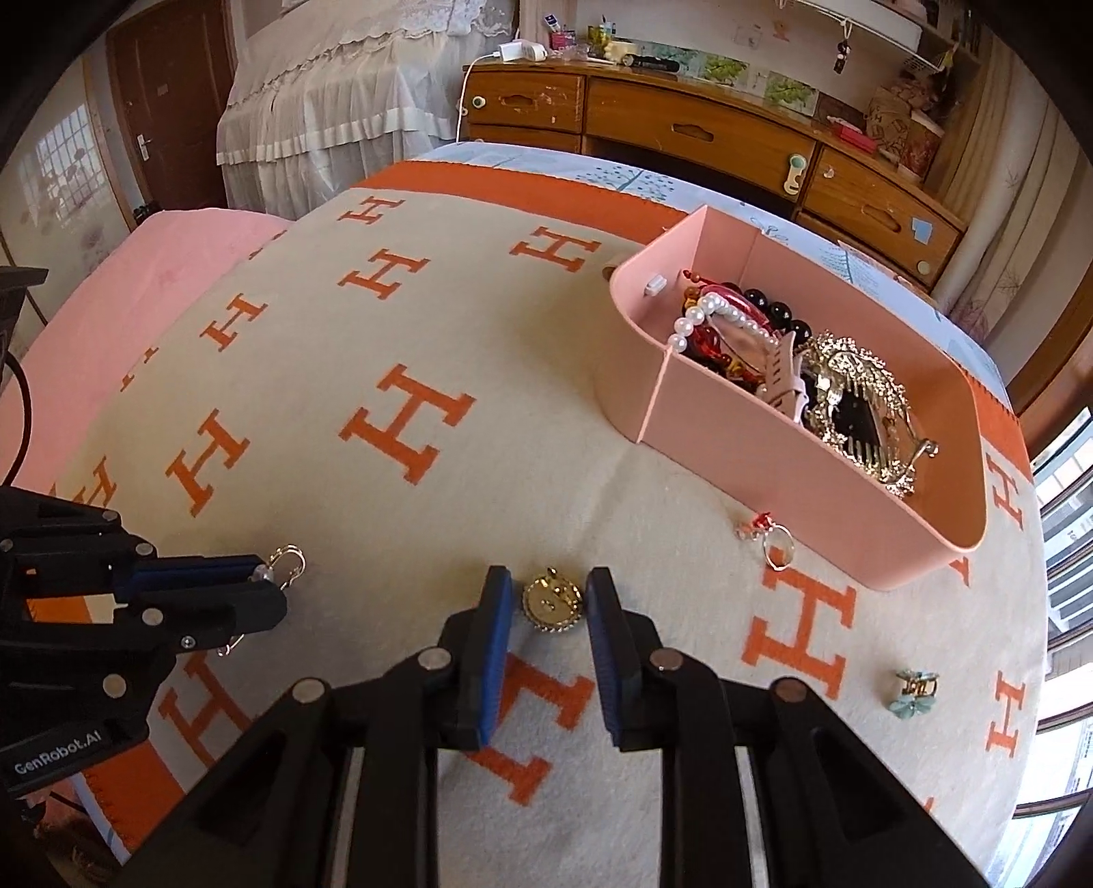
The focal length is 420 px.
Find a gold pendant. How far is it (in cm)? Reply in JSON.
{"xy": [552, 605], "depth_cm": 12.2}
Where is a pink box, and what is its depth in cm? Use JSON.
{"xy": [666, 402], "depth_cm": 13.4}
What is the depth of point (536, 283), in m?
0.21
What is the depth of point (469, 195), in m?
0.28
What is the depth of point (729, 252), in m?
0.19
